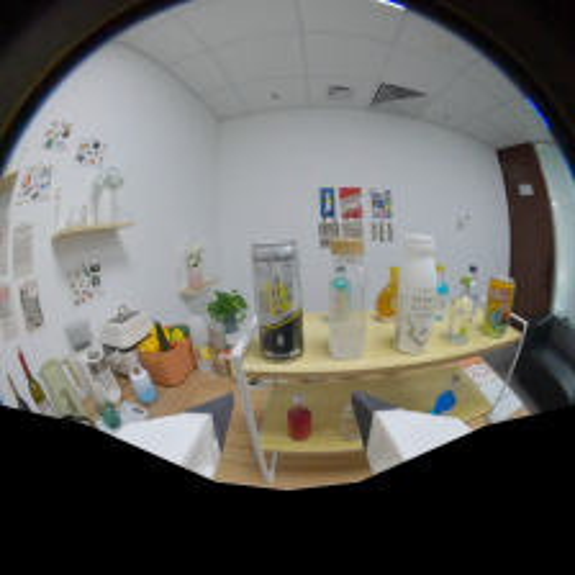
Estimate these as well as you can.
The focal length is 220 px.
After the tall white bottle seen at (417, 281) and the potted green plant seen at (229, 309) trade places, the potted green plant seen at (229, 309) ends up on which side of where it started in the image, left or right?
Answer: Right
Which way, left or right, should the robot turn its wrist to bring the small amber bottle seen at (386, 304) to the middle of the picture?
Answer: Right
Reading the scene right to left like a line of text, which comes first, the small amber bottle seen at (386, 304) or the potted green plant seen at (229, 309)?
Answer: The small amber bottle
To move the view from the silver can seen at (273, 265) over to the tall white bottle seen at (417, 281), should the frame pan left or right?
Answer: Right
